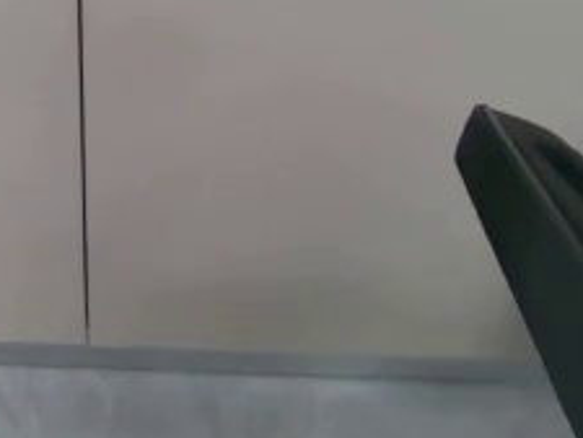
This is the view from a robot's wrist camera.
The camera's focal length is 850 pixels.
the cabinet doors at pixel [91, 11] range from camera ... 452 mm.
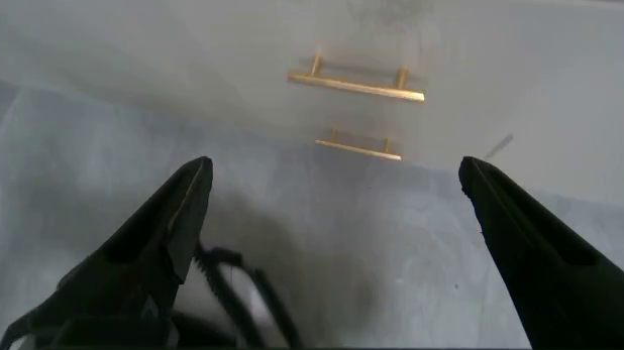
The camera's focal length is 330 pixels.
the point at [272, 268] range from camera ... 718 mm.
